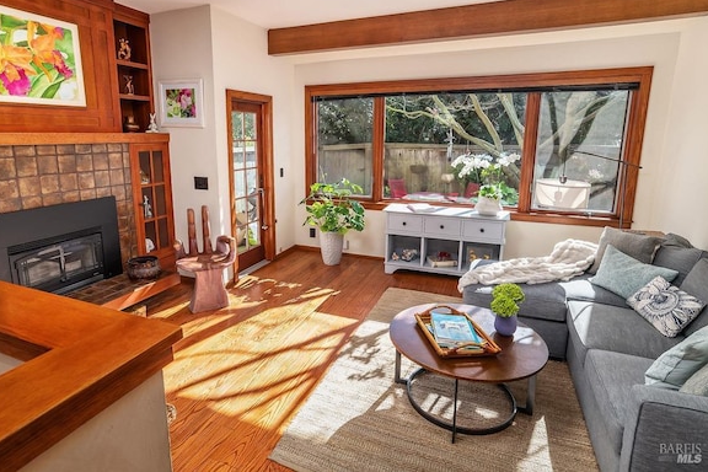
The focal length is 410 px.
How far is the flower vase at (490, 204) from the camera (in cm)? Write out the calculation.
Edge pixels: (474, 206), (502, 206)
True size ≈ 28.9 cm
Size in the image = 502 - 474 = 28 px
Distance = focal length · true size / size in the image = 410 · 28.9 / 28 = 423.2 cm
